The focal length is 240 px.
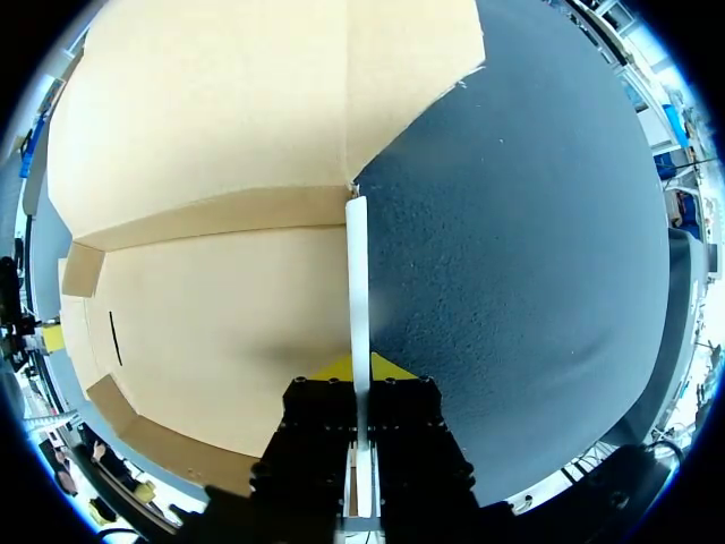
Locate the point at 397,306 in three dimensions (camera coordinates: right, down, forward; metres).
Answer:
(0.014, 0.015, 0.104)

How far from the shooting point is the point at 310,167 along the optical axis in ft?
0.323

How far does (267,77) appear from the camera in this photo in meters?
0.095

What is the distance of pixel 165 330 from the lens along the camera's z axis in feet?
0.336

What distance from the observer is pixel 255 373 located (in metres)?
0.104

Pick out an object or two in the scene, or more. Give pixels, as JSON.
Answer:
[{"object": "upright side wall", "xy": [357, 273]}]

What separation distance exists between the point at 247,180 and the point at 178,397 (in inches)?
5.61

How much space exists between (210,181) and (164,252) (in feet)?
0.162

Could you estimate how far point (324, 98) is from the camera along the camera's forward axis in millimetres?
97

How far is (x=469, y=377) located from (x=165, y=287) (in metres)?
0.175

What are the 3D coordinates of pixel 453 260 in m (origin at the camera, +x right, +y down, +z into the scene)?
(0.040, -0.006, 0.104)

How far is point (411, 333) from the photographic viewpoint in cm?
10.5

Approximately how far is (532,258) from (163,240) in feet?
0.677

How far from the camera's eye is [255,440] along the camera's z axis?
4.17 inches

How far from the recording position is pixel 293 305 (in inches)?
4.05
